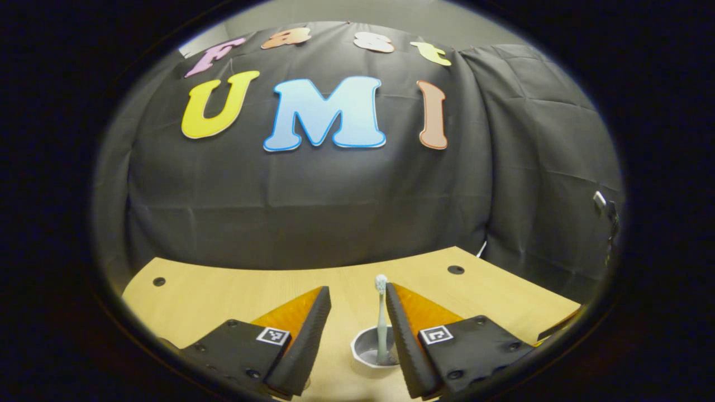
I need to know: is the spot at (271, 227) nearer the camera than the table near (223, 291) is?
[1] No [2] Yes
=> 1
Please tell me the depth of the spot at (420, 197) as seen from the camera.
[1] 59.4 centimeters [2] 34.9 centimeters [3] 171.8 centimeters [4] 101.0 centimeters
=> 1
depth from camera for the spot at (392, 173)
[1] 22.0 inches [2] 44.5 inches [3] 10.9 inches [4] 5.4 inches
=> 1
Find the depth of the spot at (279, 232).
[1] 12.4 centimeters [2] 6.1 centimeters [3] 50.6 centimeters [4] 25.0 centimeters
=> 3
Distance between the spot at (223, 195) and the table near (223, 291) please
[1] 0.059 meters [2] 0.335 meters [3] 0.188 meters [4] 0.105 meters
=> 2
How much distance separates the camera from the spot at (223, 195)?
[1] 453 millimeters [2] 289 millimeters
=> 1
